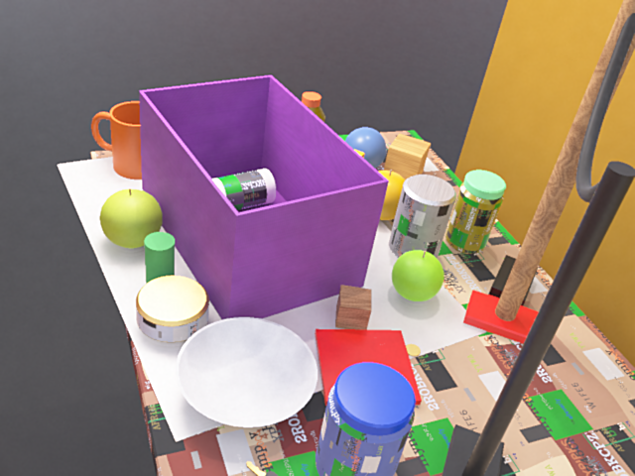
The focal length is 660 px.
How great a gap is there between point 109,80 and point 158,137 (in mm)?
2023

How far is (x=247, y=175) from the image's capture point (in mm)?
967

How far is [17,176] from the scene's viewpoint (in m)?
2.10

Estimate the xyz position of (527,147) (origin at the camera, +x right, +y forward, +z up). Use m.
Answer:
(0.375, 1.181, 0.162)

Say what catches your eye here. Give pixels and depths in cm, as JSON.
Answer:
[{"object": "jar", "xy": [475, 211], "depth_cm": 93.1}, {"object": "ball", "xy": [368, 145], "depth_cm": 107.9}, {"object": "bowl", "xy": [246, 372], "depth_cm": 74.1}]

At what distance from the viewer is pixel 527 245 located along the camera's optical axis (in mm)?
785

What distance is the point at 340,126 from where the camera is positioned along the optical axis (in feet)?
8.74

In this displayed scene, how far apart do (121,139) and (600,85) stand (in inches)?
25.85

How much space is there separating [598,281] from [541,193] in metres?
0.19

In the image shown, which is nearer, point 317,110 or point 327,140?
point 327,140

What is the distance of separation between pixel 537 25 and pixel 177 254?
2.359ft

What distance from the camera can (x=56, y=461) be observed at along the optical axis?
134.6 centimetres

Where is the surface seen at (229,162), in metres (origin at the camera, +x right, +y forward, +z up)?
(-0.137, 1.028, 0.118)

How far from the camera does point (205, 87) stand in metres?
0.93

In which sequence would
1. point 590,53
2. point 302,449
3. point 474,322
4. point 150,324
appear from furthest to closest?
point 590,53, point 474,322, point 150,324, point 302,449

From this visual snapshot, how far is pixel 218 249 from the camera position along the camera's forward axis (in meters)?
0.76

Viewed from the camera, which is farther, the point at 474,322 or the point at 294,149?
the point at 294,149

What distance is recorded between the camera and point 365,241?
833 mm
